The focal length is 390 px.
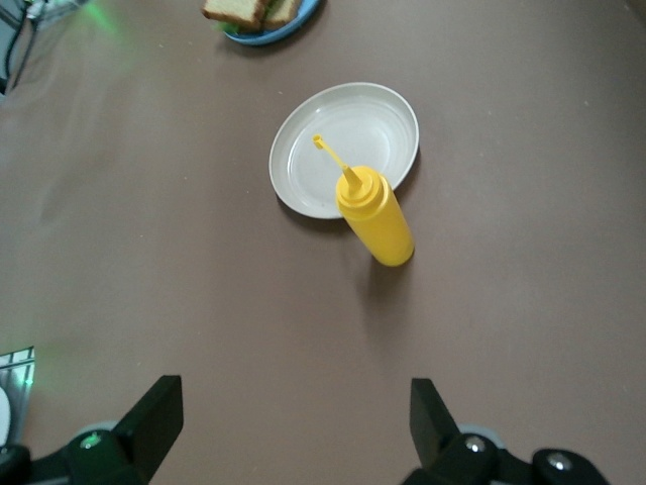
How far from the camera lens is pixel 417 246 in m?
0.43

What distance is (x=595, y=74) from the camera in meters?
0.43

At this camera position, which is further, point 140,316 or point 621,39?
point 140,316

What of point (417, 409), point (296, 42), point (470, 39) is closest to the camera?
point (417, 409)

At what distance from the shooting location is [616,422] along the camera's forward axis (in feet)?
1.05

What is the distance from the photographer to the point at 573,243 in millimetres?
381

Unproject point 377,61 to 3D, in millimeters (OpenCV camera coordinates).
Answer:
(73, -261, 554)

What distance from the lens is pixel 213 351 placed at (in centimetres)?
47.7

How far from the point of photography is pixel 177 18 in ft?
2.56

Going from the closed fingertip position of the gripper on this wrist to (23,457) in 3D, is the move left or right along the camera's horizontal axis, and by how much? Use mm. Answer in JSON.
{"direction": "left", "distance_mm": 68}

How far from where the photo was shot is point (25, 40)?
98.1 cm

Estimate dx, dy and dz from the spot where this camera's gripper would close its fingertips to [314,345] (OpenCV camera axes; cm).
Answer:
(-0.2, 5.2, 27.1)

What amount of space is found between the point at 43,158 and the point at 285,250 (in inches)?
23.57

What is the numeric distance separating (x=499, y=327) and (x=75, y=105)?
878 mm

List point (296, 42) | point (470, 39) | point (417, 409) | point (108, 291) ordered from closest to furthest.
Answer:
point (417, 409)
point (470, 39)
point (108, 291)
point (296, 42)

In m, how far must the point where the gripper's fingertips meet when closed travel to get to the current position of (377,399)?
0.26

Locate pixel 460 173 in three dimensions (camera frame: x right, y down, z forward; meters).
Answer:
(0.155, -0.082, 0.448)

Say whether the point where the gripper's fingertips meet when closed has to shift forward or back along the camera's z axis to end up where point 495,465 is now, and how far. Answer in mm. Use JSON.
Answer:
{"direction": "back", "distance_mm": 66}

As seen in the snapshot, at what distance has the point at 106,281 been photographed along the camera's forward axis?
584 mm

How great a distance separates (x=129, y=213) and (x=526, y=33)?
618 millimetres

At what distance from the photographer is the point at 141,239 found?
1.931 feet

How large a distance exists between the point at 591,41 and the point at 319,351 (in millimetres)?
475

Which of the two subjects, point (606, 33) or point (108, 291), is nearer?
point (606, 33)

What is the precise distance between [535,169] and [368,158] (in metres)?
0.19

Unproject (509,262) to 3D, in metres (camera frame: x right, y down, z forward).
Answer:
(0.186, 0.018, 0.395)

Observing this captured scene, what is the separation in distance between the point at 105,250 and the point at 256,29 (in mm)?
429

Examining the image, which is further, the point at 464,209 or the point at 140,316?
the point at 140,316
